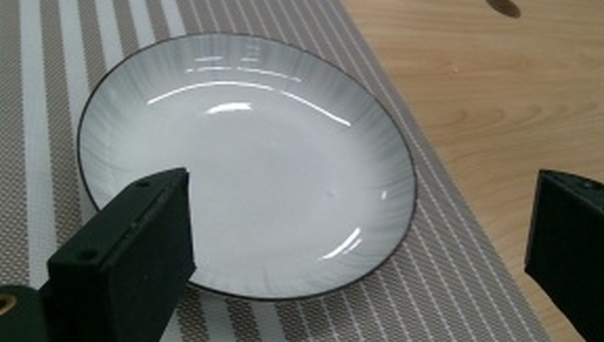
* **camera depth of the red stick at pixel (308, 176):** Not found
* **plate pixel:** (244, 160)
